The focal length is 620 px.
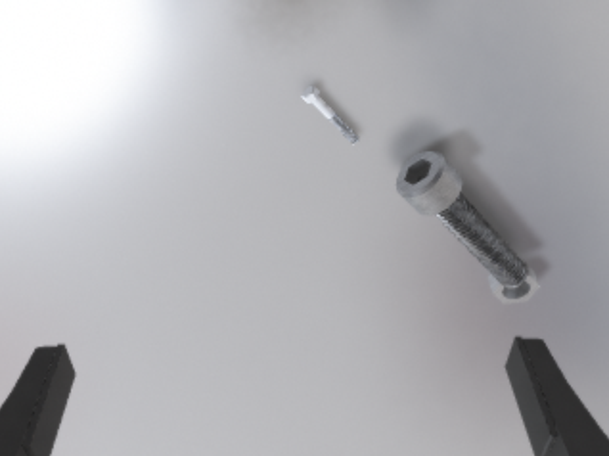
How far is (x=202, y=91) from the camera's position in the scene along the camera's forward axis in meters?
0.189

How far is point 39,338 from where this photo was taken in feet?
0.892

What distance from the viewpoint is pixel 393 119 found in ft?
0.651

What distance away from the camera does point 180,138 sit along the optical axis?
0.201m

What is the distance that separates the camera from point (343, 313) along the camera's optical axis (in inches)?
10.50

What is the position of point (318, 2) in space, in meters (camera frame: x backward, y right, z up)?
(-0.171, 0.004, 0.062)

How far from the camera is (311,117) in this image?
19.7cm

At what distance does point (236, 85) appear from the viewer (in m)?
0.188

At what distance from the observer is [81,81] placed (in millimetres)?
185

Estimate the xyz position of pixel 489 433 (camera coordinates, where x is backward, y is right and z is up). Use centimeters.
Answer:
(-34.6, 10.2, -11.4)

